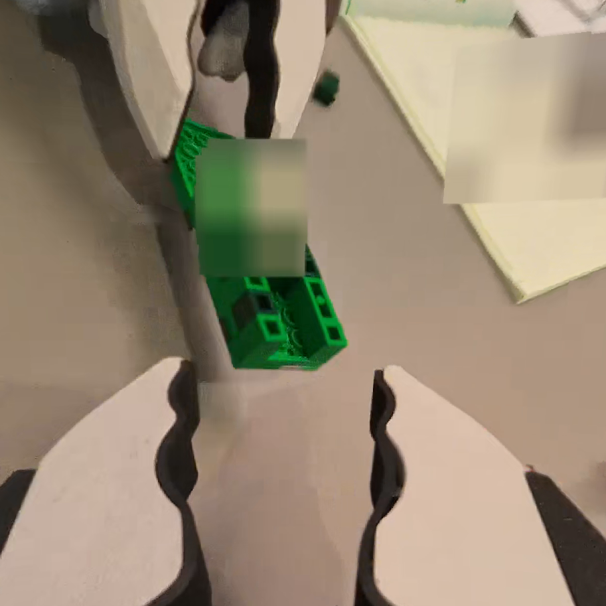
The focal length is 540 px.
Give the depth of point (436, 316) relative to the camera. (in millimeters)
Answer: 263 mm
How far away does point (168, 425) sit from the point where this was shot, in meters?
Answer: 0.098 m
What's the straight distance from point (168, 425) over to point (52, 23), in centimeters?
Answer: 21.4 cm
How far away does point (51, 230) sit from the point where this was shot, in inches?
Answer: 7.6 in
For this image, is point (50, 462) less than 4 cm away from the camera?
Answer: no
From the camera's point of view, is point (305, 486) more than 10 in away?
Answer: no
